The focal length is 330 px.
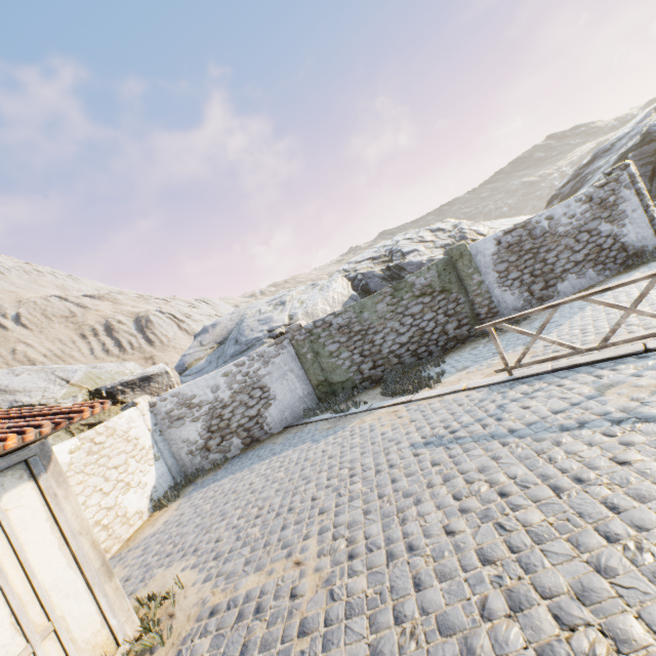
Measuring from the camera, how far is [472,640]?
2582 mm

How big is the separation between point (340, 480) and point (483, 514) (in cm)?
290

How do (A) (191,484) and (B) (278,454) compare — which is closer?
(B) (278,454)

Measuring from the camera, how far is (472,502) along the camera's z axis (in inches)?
157

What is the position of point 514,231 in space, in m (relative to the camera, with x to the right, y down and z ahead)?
(6.33, -3.29, 11.16)

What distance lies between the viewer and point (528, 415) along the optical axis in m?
5.26

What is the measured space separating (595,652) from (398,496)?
9.03 ft

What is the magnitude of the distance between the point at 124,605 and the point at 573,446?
633 centimetres

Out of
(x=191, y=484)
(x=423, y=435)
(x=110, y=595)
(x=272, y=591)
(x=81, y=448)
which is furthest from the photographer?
(x=191, y=484)

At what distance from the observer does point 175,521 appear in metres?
8.02

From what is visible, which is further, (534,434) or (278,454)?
(278,454)

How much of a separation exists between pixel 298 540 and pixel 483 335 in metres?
9.12

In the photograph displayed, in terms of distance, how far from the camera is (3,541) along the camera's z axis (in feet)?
12.0

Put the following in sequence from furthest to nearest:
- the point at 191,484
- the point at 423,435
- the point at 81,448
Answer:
the point at 191,484
the point at 81,448
the point at 423,435

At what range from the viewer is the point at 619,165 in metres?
10.8

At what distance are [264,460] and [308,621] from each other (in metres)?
6.09

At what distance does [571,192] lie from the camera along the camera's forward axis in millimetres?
26297

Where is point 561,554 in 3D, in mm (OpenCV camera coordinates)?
(2065, 2001, 2904)

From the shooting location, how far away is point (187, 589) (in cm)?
503

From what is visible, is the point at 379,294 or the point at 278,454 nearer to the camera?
the point at 278,454

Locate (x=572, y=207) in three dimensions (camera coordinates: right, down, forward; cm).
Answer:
(818, -403, 1097)

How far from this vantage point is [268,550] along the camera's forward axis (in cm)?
502

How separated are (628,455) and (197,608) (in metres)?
5.72
